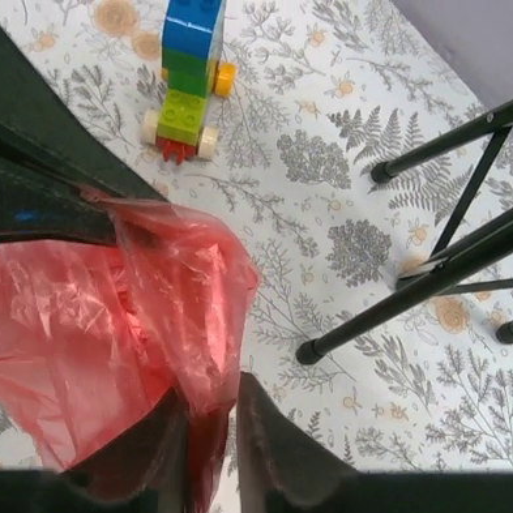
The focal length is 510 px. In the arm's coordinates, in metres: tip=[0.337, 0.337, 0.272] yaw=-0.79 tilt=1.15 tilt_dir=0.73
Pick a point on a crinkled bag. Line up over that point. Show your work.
Crinkled bag: at (82, 332)
Where the gripper would land: (216, 384)
Gap right in the picture ≈ -0.038 m
Gap up in the picture ≈ 0.013 m
Picture right, in the arm's axes = (cos(yaw), sin(yaw)) = (cos(-0.79), sin(-0.79)) = (0.704, -0.710)
Picture up, in the arm's axes = (-sin(yaw), cos(yaw)) = (0.710, 0.704)
Move = gap right · picture right + gap up · picture up = -0.038 · (0.704, -0.710) + 0.013 · (0.710, 0.704) = (-0.018, 0.036) m
New position = tip + move = (0.337, 0.337) + (-0.018, 0.036) = (0.319, 0.373) m
Length of the move = √((-0.018)² + 0.036²) = 0.040 m
Lined up to begin with (within 0.02 m)? 0.040 ≥ 0.02, so no
